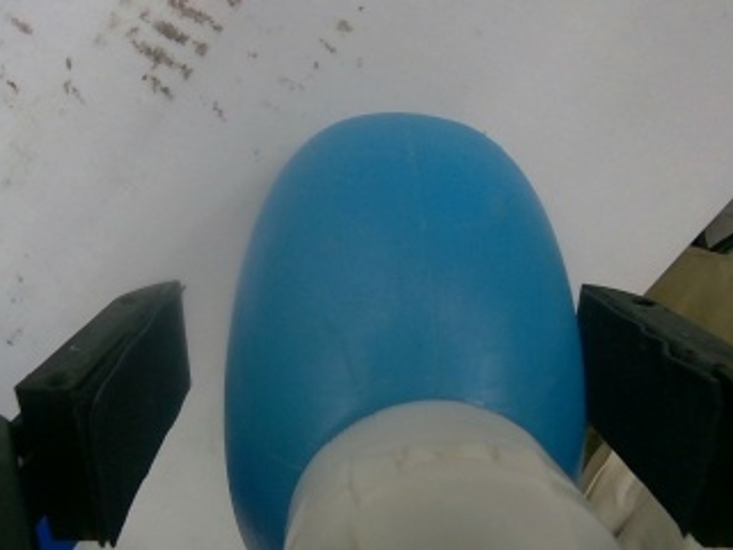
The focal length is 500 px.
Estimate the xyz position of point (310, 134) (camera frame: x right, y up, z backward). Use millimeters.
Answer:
(-25, 61, -215)

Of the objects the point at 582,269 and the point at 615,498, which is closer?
the point at 582,269

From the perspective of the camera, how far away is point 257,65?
0.206m

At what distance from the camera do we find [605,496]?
1.233ft

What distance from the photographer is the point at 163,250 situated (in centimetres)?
21.8

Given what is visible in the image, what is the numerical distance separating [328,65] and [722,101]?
17.4 centimetres

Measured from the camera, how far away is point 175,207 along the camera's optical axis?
0.215m

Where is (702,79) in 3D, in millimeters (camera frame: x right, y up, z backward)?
(146, 85, -227)

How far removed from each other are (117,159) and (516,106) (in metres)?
0.175

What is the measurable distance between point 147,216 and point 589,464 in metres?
0.364

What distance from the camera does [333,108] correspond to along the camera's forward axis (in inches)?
8.40

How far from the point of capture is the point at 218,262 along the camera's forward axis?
22.2cm

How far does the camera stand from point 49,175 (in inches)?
8.11

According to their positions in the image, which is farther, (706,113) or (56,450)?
(706,113)

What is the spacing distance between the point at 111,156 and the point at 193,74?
0.166 ft

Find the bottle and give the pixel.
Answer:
(402, 285)

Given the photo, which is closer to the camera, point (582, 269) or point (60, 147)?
point (60, 147)

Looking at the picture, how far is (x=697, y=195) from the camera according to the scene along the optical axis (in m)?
0.238
